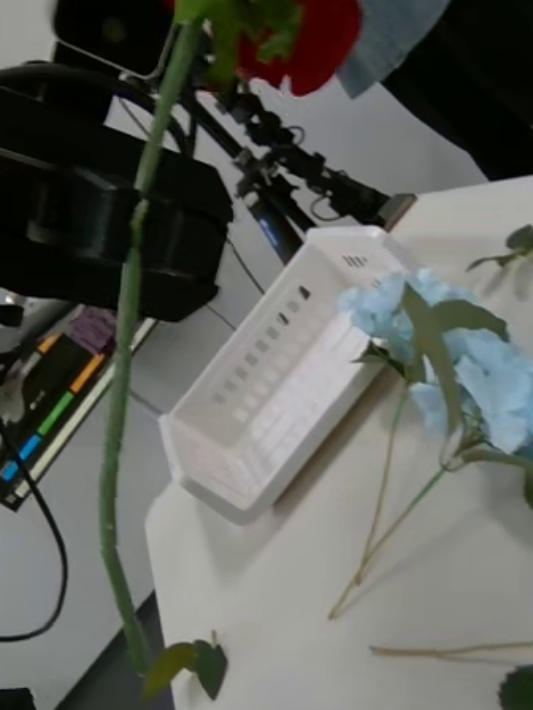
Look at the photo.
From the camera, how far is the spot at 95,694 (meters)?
about 2.642 meters

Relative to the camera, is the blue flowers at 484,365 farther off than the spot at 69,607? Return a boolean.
false

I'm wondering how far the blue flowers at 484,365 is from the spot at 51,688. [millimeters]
about 3069 millimeters

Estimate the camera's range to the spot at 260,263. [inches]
about 102.2 inches

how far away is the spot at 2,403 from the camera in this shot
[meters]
about 0.449 meters

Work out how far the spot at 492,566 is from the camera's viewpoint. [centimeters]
about 41.5 centimeters

